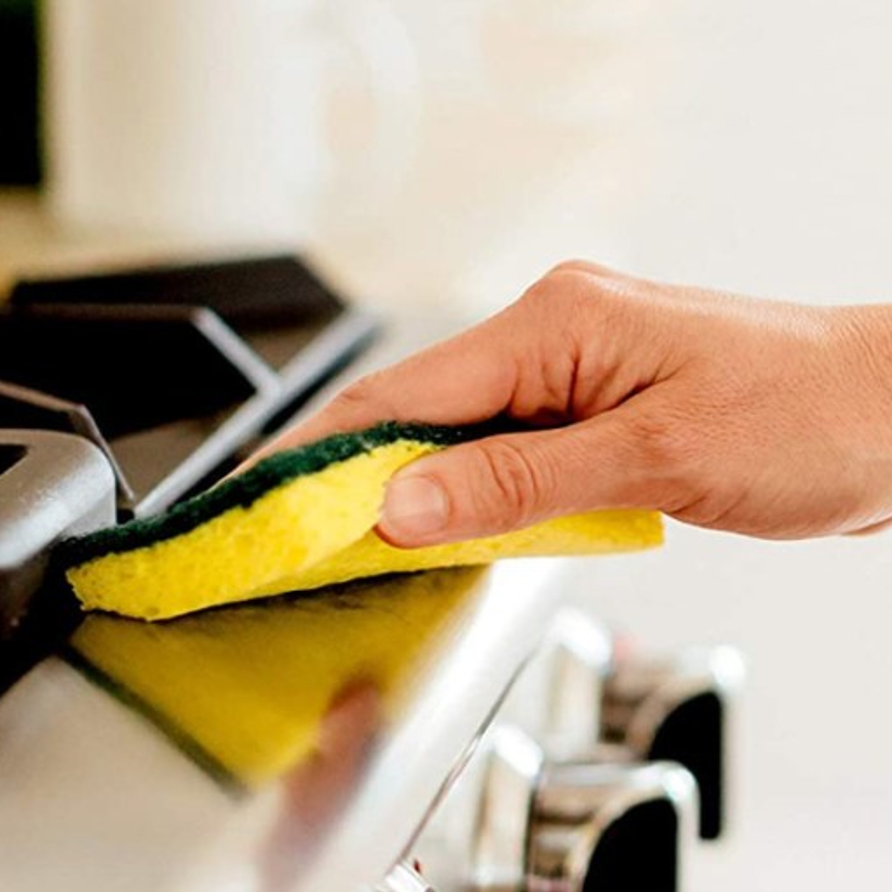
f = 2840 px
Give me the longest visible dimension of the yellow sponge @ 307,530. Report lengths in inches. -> Estimated 5.3 in.
